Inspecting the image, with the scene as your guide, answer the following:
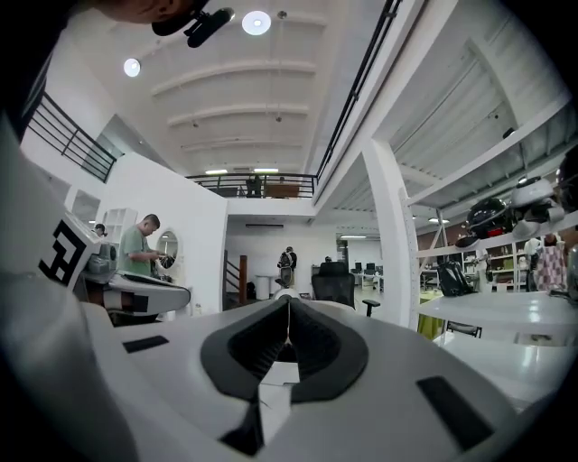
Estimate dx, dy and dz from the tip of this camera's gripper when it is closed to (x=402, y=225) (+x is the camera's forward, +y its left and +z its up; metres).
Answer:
(0.809, -0.912, 0.113)

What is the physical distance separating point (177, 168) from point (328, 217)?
7.055 metres

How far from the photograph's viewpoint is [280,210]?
339.9cm

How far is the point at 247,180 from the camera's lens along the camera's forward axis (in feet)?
12.323

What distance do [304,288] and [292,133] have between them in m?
5.670

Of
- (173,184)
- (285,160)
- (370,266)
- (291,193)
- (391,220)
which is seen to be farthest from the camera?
(285,160)

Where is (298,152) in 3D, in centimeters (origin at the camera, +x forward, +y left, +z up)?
(559.0, -40.0, 355.8)

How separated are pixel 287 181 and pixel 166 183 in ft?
10.019

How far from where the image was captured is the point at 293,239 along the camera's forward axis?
4.374 meters

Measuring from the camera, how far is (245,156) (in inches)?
225.01

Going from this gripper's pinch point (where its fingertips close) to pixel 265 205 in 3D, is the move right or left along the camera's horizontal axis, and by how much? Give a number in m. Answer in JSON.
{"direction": "left", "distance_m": 0.614}

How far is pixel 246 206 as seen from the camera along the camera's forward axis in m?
3.376

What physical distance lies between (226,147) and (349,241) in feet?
21.684

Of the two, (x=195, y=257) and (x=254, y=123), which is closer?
(x=195, y=257)

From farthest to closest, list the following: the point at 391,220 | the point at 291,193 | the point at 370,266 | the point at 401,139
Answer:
the point at 370,266 > the point at 291,193 > the point at 401,139 > the point at 391,220

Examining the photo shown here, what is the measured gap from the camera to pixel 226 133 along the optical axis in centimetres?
447.1

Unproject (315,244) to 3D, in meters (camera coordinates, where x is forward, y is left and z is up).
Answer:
(4.425, -0.857, -0.411)

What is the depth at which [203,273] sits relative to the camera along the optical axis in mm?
1636

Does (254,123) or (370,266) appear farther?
(370,266)

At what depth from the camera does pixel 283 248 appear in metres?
4.279

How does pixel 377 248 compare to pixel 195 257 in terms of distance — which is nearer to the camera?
pixel 195 257

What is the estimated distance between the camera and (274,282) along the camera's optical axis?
157.31 inches

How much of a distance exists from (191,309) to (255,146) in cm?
605.0

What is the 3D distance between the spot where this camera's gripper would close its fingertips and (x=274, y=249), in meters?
4.187

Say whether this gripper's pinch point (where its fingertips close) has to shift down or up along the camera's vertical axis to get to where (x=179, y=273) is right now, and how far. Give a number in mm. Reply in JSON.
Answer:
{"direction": "down", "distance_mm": 527}

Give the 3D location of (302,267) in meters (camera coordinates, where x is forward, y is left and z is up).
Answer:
(4.230, -0.426, -1.109)

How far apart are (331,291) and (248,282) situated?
3.150 metres
